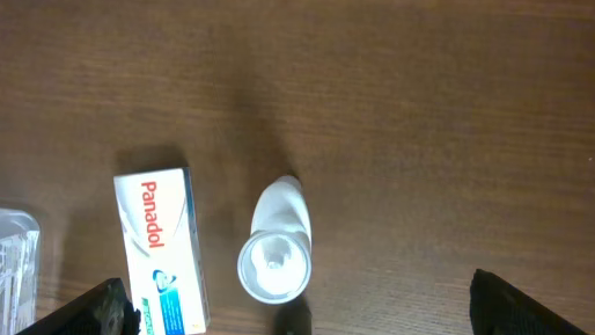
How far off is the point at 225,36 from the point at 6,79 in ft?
0.598

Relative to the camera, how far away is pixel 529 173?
0.289 meters

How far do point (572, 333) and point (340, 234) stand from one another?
22.6 centimetres

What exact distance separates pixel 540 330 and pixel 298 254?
0.096m

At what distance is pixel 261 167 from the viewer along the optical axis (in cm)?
29.1

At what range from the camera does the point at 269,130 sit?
29.0 centimetres

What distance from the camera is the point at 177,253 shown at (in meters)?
0.266

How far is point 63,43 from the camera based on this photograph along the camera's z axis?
0.953 feet

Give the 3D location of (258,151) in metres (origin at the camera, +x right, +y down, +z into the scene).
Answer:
(-0.030, -0.013, 0.291)

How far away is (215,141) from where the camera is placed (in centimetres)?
29.1

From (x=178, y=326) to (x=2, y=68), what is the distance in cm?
24.9

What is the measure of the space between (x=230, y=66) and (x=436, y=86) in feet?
0.521

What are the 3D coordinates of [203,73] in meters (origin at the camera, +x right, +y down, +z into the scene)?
(-0.074, -0.073, 0.290)

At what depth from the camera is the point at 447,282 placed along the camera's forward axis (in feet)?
0.959

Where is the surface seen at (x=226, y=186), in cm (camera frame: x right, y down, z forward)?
(-5.6, 1.4, 29.2)

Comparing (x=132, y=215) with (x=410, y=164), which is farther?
(x=410, y=164)

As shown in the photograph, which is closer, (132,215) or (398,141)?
(132,215)

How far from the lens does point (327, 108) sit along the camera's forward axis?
0.289 metres

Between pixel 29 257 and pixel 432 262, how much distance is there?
30.6 cm

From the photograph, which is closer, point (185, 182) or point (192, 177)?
point (185, 182)

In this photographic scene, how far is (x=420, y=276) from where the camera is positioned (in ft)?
0.959
